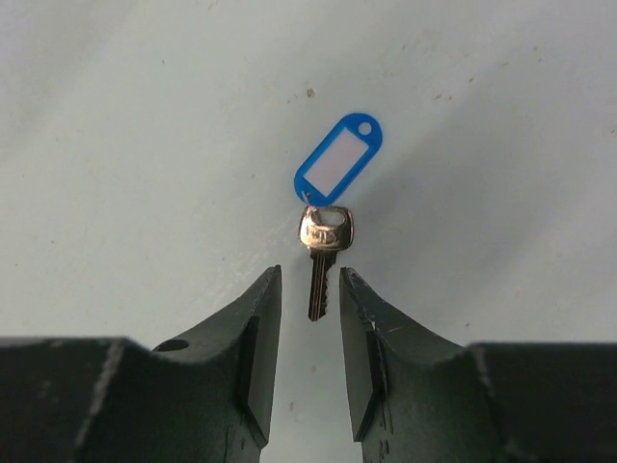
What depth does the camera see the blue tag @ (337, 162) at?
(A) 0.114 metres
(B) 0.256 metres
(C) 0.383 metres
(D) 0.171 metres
(D)

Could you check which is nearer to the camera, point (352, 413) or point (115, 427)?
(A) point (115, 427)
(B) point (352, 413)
(A)

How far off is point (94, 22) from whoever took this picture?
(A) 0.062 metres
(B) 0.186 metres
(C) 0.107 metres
(B)

